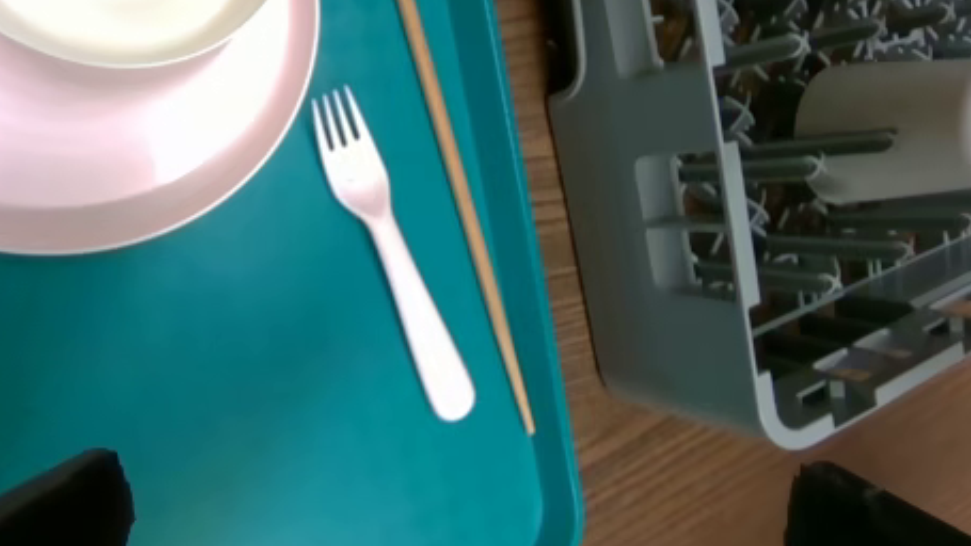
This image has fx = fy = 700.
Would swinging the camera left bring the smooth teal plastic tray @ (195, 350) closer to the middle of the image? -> yes
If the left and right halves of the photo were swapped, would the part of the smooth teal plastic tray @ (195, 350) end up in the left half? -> no
